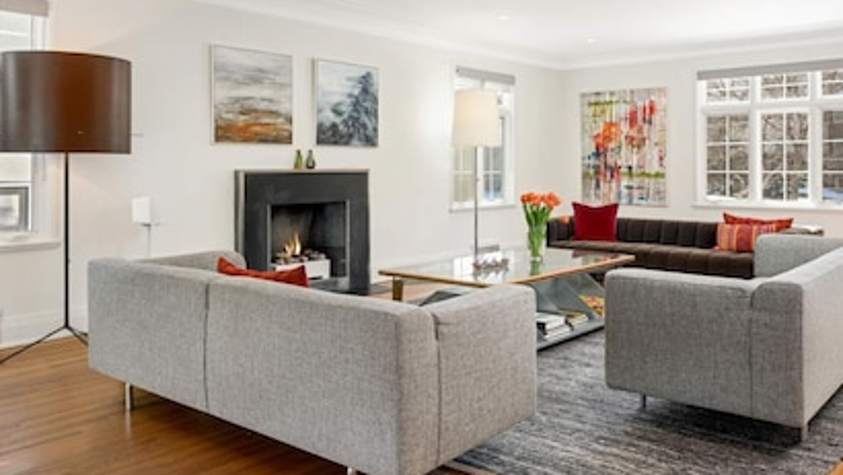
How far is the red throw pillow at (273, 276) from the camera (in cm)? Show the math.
Endpoints: (216, 267), (308, 276)
Actual size: about 37.6 cm
Size in the image = sqrt((308 - 216)^2 + (276 - 267)^2) = 92 px
Focal length: about 740 px
Distance from the camera = focal length * actual size / size in the image = 740 * 37.6 / 92 = 302.4 cm
